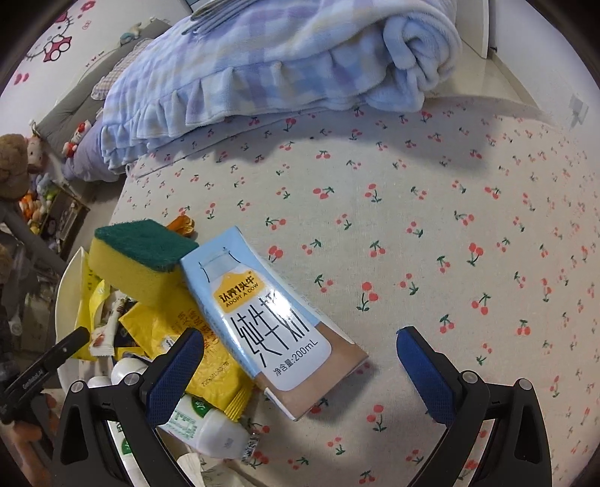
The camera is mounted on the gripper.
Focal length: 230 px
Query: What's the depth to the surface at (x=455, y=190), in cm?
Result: ~14.8 cm
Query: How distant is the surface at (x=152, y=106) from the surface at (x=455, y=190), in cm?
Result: ~36.7 cm
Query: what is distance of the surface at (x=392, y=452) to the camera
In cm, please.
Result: ~10.1 cm
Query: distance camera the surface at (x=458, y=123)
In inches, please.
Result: ~6.6 in
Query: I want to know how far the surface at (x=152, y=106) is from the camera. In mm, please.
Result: ~209 mm
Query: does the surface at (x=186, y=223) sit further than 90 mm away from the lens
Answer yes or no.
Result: Yes
